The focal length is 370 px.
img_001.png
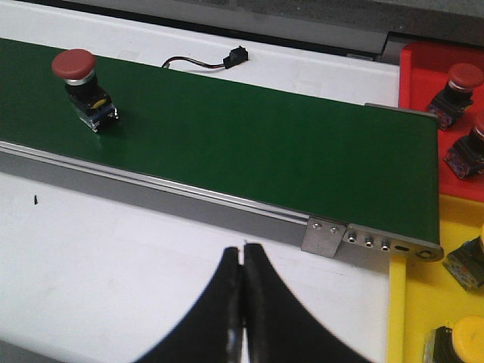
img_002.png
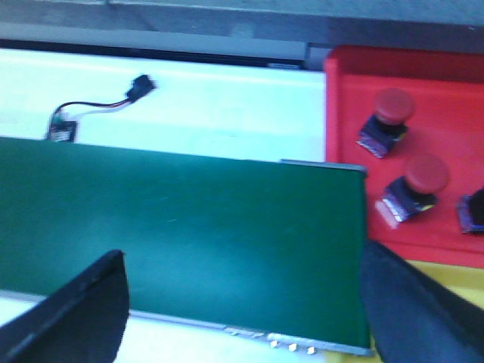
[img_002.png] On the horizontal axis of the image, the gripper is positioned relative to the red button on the left.
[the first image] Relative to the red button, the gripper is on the right.
